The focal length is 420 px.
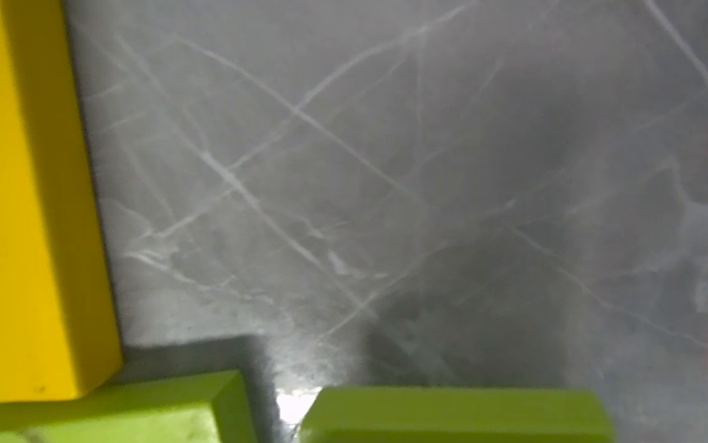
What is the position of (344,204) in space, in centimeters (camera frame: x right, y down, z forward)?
(-0.1, -0.3, 10.2)

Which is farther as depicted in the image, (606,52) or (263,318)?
(263,318)

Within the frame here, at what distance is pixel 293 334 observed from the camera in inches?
4.24

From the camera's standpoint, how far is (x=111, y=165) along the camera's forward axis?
0.109 meters

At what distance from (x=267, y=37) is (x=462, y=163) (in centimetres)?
4.9

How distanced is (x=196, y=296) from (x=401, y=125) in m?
0.062

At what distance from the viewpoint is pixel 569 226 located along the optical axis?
9.3cm

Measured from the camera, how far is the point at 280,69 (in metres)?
0.100

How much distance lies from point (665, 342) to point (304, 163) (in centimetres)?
9.9

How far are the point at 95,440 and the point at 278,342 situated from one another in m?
0.041

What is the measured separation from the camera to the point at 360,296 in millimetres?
104

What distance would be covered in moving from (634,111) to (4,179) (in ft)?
0.427

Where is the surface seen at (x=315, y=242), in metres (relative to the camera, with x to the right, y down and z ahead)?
(-0.008, 0.005, 0.104)

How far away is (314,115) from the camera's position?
100 millimetres

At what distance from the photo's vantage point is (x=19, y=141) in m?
0.095

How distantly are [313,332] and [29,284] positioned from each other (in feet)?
0.184

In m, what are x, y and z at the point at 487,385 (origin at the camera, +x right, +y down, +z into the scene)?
(0.035, 0.040, 0.101)

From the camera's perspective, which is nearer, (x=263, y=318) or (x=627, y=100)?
(x=627, y=100)

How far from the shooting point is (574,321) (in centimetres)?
9.5

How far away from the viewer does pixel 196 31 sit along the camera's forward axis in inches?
4.02
